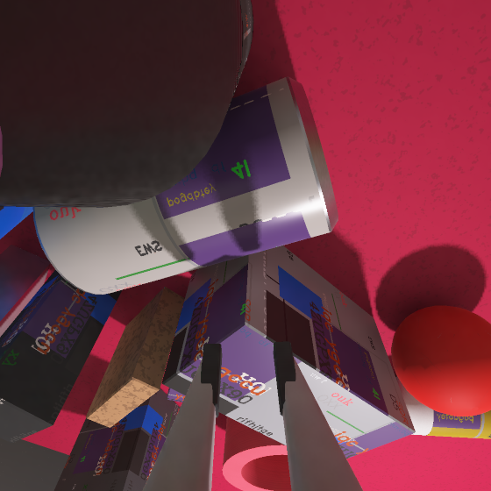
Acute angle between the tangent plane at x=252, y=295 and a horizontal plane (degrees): 90
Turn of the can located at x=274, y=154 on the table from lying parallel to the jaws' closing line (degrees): 19
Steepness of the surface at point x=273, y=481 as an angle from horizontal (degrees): 90
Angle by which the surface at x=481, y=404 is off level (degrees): 9
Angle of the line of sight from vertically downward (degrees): 35
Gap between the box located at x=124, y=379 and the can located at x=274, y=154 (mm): 36
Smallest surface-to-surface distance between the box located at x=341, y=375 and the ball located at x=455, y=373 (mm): 5
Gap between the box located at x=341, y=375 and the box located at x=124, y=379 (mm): 21
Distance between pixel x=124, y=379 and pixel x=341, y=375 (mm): 116
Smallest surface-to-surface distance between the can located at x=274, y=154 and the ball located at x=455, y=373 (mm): 102
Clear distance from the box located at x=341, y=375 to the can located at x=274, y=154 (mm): 5
